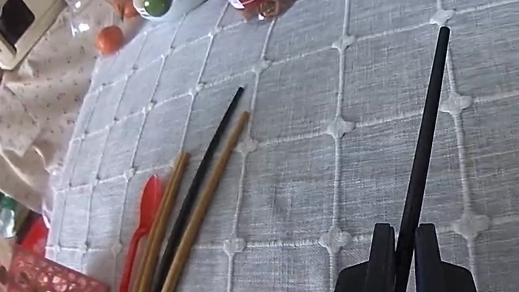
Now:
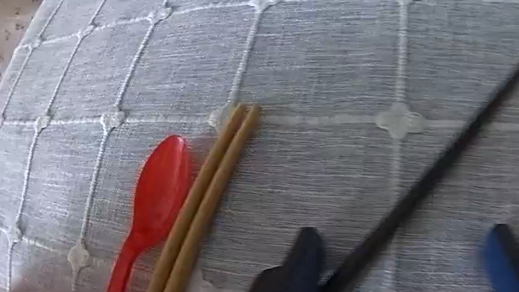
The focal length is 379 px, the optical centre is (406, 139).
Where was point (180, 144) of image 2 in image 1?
[156, 180]
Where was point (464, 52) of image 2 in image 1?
[283, 97]
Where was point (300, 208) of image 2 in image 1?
[204, 200]
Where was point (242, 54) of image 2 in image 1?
[185, 125]
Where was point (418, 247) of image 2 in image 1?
[247, 211]
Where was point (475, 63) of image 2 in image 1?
[287, 102]
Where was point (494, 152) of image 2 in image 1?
[287, 154]
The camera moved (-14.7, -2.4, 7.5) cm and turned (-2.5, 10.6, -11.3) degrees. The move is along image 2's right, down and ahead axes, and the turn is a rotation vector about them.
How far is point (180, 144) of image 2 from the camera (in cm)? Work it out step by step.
Match in image 1: (156, 180)
Lens distortion: too large to triangulate
Depth by eye ≈ 13.0 cm
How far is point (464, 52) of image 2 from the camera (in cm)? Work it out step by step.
Match in image 1: (283, 97)
Lens distortion: too large to triangulate
Depth by eye ≈ 15.7 cm
